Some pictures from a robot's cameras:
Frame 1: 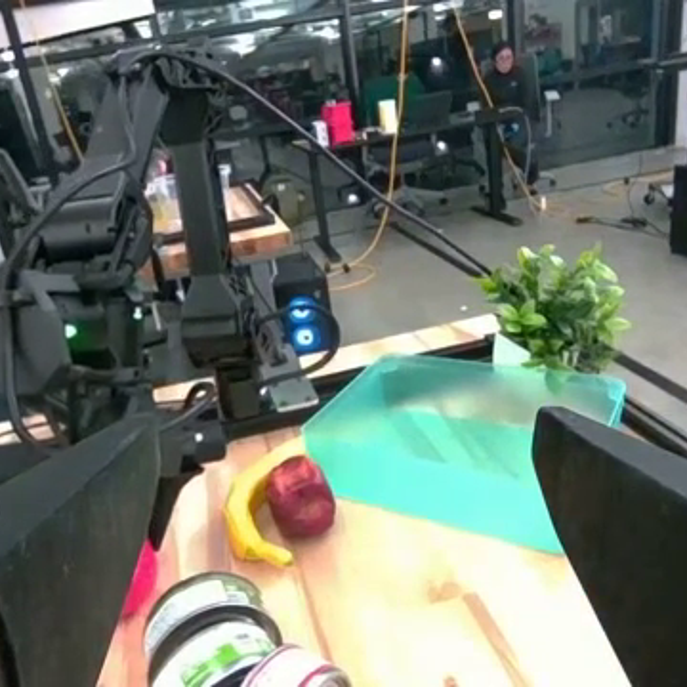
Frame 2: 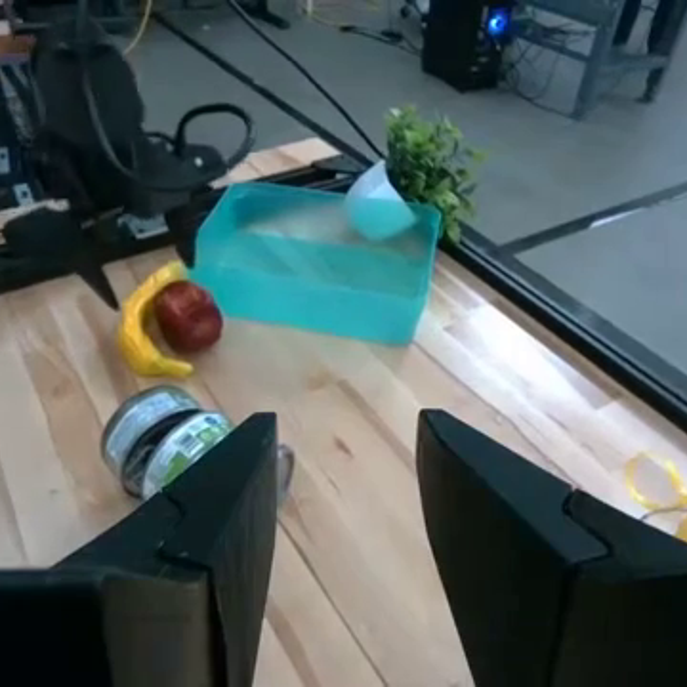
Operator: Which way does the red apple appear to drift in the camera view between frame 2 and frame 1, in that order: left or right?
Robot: right
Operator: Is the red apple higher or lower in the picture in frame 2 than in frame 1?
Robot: higher
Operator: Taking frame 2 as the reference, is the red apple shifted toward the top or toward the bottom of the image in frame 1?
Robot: toward the bottom
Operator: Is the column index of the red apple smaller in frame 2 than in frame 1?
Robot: yes
